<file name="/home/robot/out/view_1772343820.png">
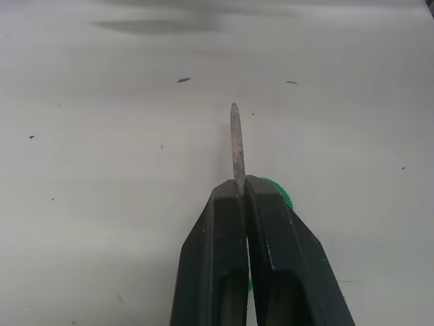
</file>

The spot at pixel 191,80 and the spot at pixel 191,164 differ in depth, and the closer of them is the spot at pixel 191,164.
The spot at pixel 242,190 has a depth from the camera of 8.7 centimetres.
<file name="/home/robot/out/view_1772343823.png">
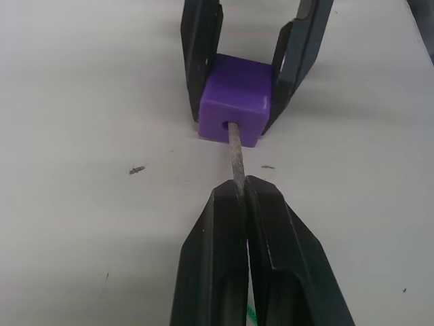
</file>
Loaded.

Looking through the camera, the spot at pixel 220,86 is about 11.5 centimetres away.
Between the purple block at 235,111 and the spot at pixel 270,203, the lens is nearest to the spot at pixel 270,203.
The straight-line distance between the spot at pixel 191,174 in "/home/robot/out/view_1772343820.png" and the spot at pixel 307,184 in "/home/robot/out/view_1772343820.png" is 5.0 centimetres.
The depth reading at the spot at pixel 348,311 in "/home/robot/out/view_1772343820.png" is 5.3 centimetres.
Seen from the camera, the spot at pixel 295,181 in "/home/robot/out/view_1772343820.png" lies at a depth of 11.4 centimetres.
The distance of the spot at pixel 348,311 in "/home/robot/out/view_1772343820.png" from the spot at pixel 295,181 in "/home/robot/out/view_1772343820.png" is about 6.5 centimetres.
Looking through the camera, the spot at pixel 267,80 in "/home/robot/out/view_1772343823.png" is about 11.8 centimetres away.
